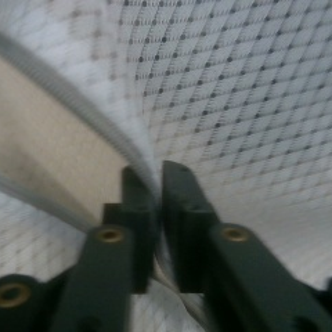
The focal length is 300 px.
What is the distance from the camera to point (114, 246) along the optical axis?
0.065 metres

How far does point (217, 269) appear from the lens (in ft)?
0.217

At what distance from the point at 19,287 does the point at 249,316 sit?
0.136ft

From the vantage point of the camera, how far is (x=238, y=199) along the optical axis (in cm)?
16.0

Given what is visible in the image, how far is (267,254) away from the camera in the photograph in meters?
0.066

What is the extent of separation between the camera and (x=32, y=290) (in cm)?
5.2

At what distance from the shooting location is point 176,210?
0.081m

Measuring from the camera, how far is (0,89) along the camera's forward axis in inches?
5.71

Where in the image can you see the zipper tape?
(61,89)

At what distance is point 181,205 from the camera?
0.079 metres

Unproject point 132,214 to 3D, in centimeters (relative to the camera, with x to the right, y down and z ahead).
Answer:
(-0.9, 1.3, 7.7)

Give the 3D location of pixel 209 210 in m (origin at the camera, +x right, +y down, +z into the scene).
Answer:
(0.011, 0.011, 0.077)
